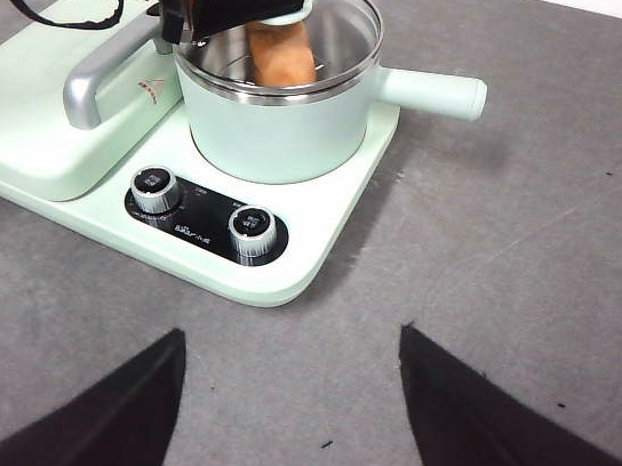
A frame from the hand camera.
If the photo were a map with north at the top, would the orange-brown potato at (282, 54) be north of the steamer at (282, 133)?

yes

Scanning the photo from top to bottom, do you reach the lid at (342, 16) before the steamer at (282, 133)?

yes

